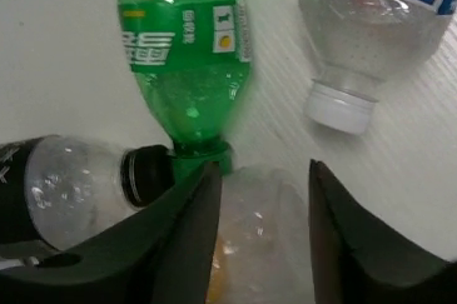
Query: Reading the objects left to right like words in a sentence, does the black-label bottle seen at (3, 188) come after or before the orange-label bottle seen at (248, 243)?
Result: Before.
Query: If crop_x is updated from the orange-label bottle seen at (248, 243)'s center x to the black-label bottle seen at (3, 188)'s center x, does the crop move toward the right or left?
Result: Left.
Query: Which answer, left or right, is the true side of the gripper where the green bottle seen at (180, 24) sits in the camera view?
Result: Left.
